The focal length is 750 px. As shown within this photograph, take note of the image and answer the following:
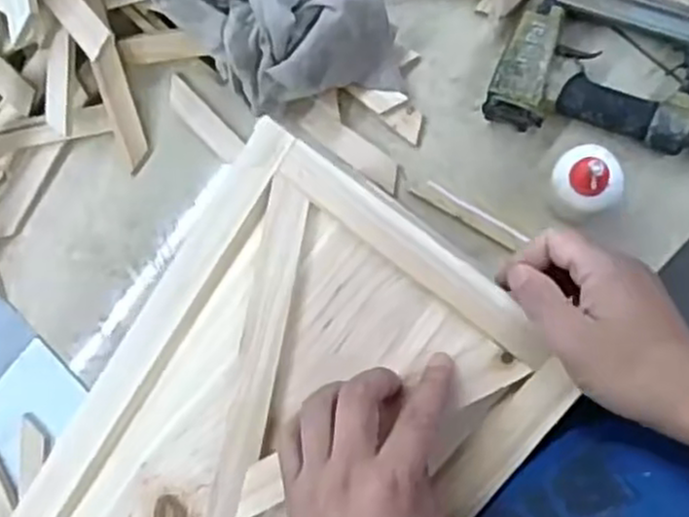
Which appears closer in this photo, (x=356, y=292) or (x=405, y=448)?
(x=405, y=448)

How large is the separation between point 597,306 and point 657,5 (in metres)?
0.349

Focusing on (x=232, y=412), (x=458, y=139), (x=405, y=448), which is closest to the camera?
(x=405, y=448)

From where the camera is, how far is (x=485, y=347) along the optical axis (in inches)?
17.57

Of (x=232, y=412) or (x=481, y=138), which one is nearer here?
(x=232, y=412)

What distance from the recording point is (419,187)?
69.4 centimetres

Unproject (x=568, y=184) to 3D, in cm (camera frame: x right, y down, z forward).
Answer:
(17.4, -5.7, 57.2)

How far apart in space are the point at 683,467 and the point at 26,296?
646 millimetres

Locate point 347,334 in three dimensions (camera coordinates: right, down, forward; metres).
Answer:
(0.003, 0.048, 0.480)

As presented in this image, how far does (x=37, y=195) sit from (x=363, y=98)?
1.161 feet

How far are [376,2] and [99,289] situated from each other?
1.344 feet

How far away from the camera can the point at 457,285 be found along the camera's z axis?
1.485 ft

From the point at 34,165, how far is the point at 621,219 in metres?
0.577

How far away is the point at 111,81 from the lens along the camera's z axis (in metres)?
0.723

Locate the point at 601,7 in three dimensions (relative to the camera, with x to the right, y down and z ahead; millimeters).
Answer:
(221, -216, 624)

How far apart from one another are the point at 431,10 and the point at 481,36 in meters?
0.055

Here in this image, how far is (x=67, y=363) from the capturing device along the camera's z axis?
2.613 ft

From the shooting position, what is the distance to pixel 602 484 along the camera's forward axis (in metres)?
0.401

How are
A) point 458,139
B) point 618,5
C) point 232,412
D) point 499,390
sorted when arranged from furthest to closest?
point 458,139 > point 618,5 > point 232,412 > point 499,390

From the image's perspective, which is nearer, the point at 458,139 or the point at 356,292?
the point at 356,292

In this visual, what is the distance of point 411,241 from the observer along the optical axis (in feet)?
1.515

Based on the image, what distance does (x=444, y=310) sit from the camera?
460 millimetres

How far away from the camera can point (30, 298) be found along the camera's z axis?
0.792 m
